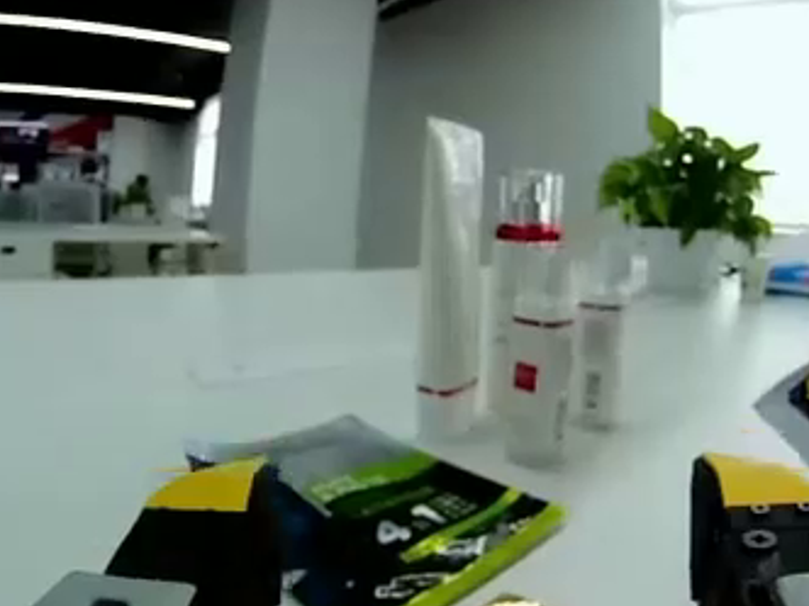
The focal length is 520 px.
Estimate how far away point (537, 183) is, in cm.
35.1
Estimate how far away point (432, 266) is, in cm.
28.5
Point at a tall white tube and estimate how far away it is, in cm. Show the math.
Position in the image: (452, 164)
Edges: (447, 437), (451, 123)
Span in pixels = sqrt((451 - 447)^2 + (437 - 123)^2) = 314 px
Real span ≈ 18.2 cm
Depth = focal length * real span / span in pixels = 520 * 18.2 / 314 = 30.1 cm
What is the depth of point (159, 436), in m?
0.243
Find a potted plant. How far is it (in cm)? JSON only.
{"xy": [695, 186], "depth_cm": 92.4}
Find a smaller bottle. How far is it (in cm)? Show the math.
Position in the image: (542, 307)
Edges: (510, 353), (571, 358)
Span in pixels = sqrt((571 - 510)^2 + (358 - 353)^2) = 61 px
Real span ≈ 3.2 cm
Depth = focal length * real span / span in pixels = 520 * 3.2 / 61 = 27.3 cm
